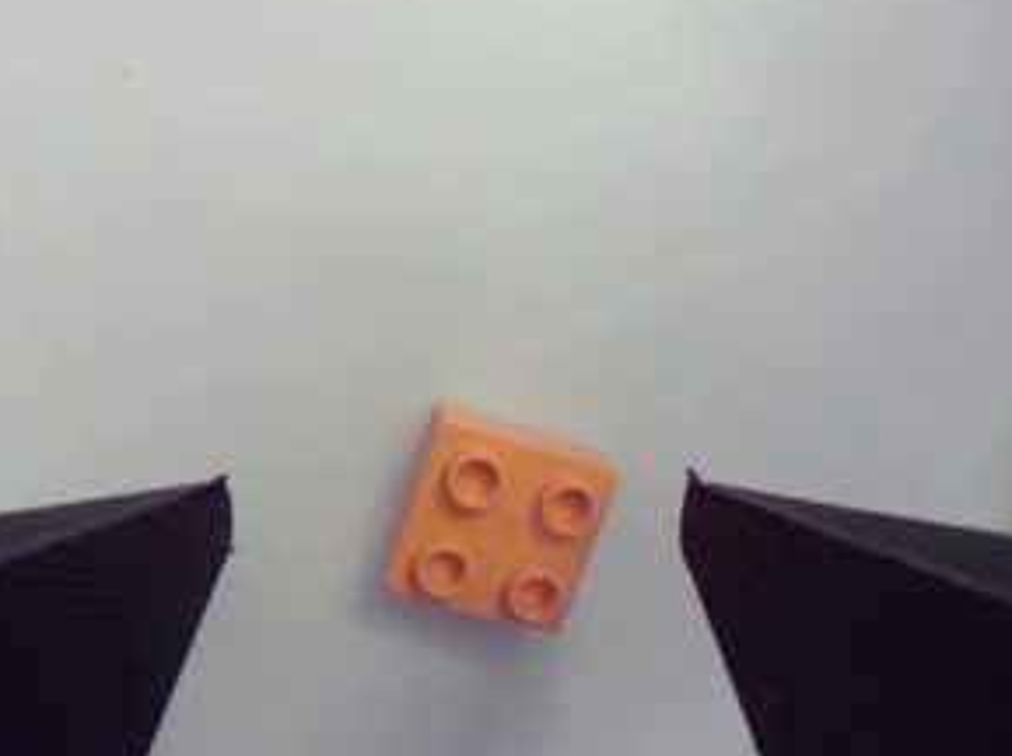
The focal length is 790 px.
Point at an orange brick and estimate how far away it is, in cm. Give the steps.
Location: (506, 519)
Edges: (406, 492), (589, 553)
Span in the image = sqrt((589 - 406)^2 + (553 - 492)^2) = 193 px
True span ≈ 3.2 cm
Depth = focal length * true span / span in the image = 790 * 3.2 / 193 = 13.1 cm
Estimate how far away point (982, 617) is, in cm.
4.7
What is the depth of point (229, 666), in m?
0.144
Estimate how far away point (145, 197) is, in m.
0.141
